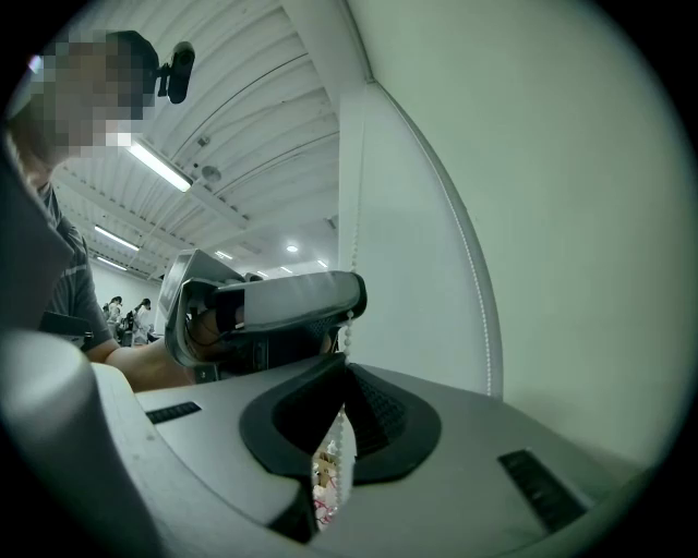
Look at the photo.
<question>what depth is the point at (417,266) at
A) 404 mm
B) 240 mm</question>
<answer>B) 240 mm</answer>
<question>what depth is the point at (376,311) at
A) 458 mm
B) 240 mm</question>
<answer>B) 240 mm</answer>
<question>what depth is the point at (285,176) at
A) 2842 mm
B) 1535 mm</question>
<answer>B) 1535 mm</answer>
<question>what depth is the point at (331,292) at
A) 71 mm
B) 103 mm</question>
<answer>B) 103 mm</answer>
